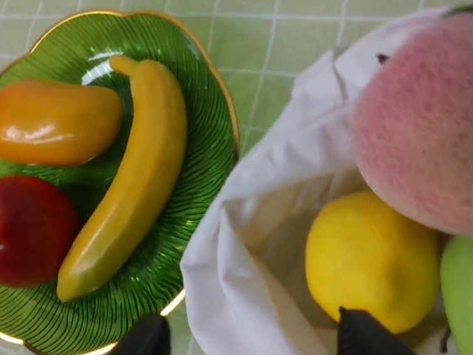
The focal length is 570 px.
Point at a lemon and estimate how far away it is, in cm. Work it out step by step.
Location: (372, 260)
Edge pixels: (306, 246), (439, 274)
Apparent size = √((439 - 306)² + (274 - 246)²) = 136 px
Actual size ≈ 6.0 cm
Distance = focal length · actual size / apparent size = 570 · 6.0 / 136 = 25.1 cm
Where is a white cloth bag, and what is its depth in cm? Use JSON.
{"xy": [263, 332], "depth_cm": 25.1}
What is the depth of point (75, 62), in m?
0.443
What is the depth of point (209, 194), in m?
0.387
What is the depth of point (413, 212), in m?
0.207
